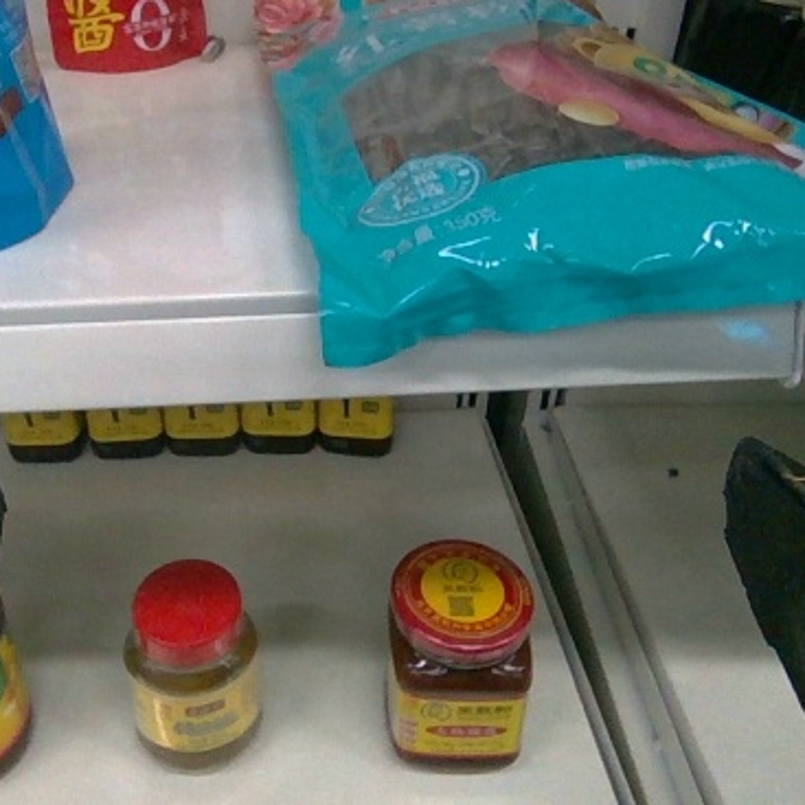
**How far past the fingertips, in the pointing direction, is the teal noodle bag at (509, 169)? Use inches. Roughly is fine. Say it as you would aloud.**
Seven inches

**By how much, and which way, is the teal noodle bag at (509, 169) off to the side of the gripper? Use inches. Roughly is fine. Say it as you would aloud.**
Three inches to the right

